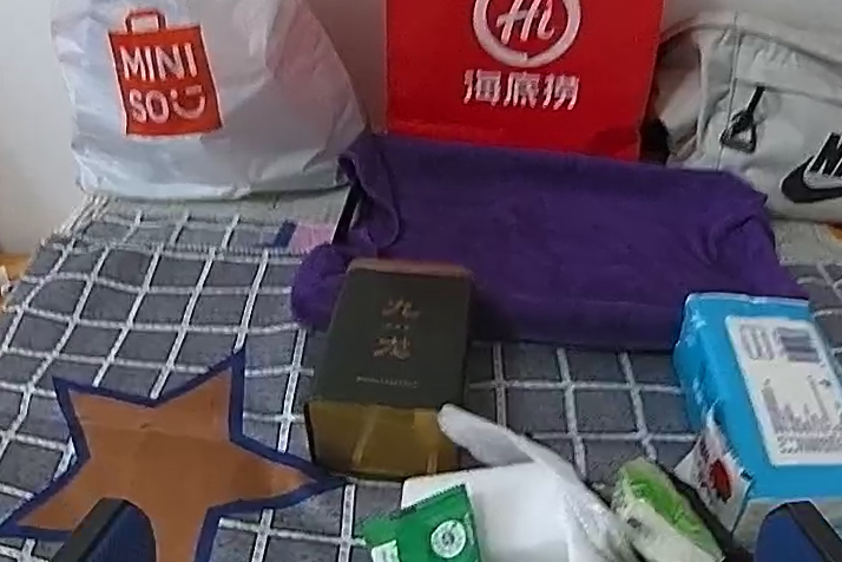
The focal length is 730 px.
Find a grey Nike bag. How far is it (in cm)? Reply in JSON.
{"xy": [823, 141], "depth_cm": 58.9}
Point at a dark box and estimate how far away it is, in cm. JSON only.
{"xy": [393, 371], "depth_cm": 36.9}
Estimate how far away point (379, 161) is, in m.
0.602
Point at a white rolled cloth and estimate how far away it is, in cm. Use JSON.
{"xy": [578, 549], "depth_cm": 29.5}
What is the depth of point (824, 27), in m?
0.667
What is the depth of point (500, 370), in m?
0.463
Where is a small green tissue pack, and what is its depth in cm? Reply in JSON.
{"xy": [658, 517], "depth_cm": 29.9}
